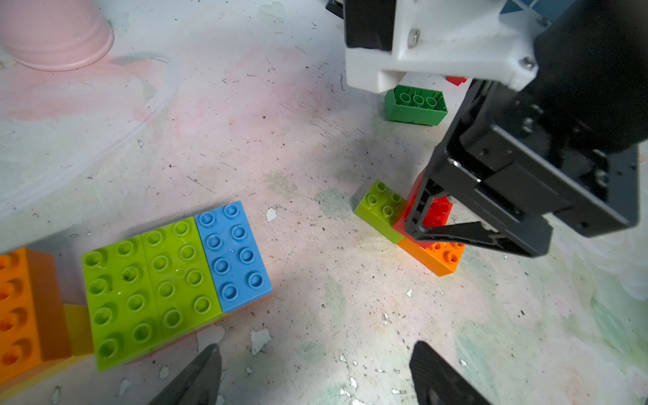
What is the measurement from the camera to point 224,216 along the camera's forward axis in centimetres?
15.5

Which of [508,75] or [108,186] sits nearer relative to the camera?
[508,75]

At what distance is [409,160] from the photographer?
24.8 cm

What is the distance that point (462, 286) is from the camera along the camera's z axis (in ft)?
0.67

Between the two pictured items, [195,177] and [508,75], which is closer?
[508,75]

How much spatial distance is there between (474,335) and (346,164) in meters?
0.18

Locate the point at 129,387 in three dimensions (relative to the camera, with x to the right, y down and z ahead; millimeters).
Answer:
(-120, 102, 145)

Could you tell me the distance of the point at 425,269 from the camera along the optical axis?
0.20 m

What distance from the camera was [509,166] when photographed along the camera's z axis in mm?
86

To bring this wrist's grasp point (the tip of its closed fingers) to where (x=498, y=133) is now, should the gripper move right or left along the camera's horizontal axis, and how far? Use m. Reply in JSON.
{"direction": "right", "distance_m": 0.065}

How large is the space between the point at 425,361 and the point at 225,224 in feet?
0.43

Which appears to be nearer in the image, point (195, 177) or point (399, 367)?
point (399, 367)

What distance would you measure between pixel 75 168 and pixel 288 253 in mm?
193

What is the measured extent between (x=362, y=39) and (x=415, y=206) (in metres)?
0.09

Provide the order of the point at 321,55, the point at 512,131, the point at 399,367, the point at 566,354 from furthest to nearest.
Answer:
the point at 321,55
the point at 566,354
the point at 399,367
the point at 512,131

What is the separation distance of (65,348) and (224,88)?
23.5 cm

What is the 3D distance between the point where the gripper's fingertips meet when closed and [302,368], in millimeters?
85

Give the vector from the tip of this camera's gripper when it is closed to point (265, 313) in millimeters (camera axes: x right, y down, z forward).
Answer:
(-39, 18, 77)

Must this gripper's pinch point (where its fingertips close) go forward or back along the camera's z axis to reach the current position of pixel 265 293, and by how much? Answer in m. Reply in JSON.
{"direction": "forward", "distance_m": 0.046}

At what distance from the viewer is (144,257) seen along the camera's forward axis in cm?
13.9

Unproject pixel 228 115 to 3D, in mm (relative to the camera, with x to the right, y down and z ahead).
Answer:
(-91, -98, 234)

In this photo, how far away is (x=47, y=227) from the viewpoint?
0.565 feet

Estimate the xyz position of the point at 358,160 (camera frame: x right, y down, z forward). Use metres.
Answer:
(0.044, -0.055, 0.237)

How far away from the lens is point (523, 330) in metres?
0.20

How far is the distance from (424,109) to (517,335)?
0.22 m

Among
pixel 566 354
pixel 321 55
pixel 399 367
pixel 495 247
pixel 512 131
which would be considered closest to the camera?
pixel 512 131

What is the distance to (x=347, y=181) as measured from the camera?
0.740 feet
